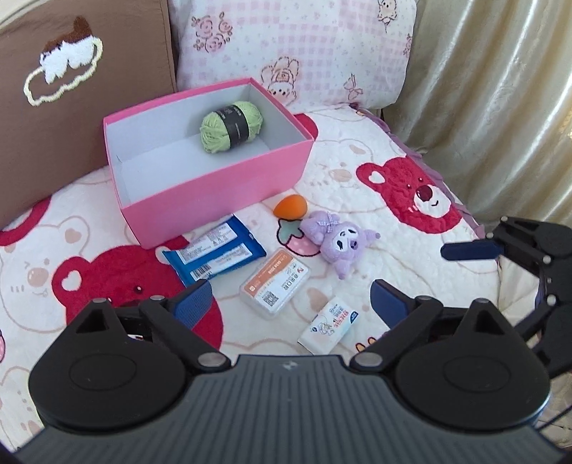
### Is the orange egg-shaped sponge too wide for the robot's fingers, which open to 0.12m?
Nope.

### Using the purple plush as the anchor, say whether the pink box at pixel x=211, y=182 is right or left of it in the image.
Left.

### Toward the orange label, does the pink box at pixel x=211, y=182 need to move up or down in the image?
Down.

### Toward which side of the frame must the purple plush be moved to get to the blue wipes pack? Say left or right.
Left.

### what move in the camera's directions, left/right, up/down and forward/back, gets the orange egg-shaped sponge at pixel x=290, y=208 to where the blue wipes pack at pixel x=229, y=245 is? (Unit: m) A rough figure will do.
Left by 0.09m, down by 0.05m, back by 0.04m.

